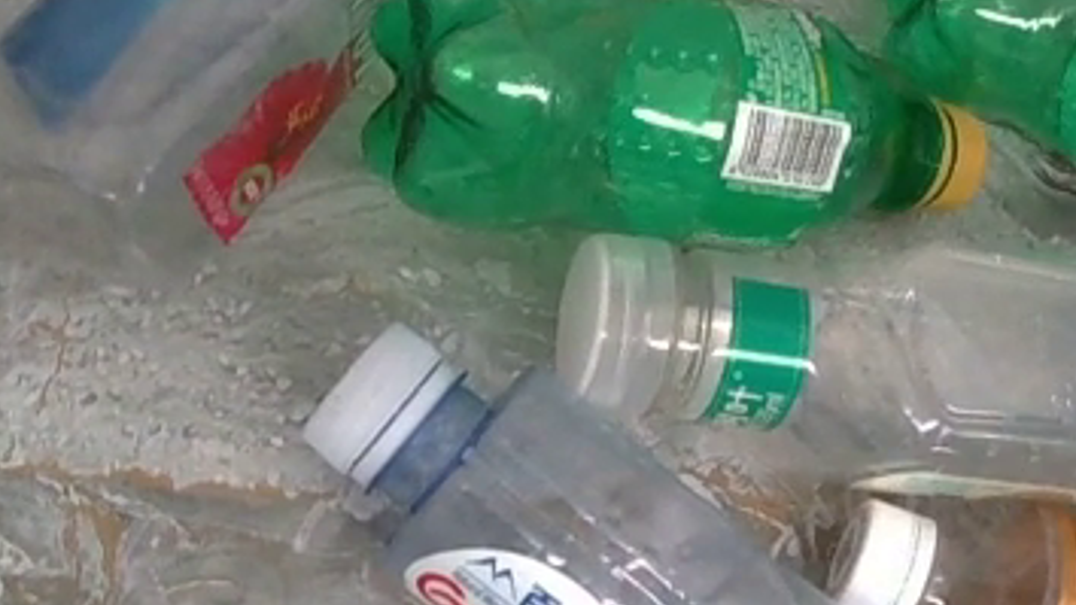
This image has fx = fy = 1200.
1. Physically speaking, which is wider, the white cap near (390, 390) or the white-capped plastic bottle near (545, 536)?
the white-capped plastic bottle
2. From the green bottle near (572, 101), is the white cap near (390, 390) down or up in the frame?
down
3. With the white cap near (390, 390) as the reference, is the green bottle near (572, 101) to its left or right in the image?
right
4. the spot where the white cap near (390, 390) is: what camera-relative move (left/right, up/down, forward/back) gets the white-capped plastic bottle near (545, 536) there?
left: 0.031 m, up: 0.028 m and forward: 0.007 m
